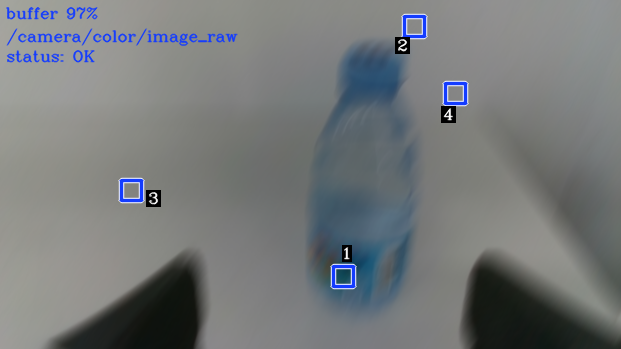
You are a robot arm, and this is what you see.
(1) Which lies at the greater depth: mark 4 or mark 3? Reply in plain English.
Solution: Of mark 4 and mark 3, the more remote from the camera is mark 4.
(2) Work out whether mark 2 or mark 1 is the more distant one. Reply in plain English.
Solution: Of the pair mark 2 and mark 1, the one farther out is mark 2.
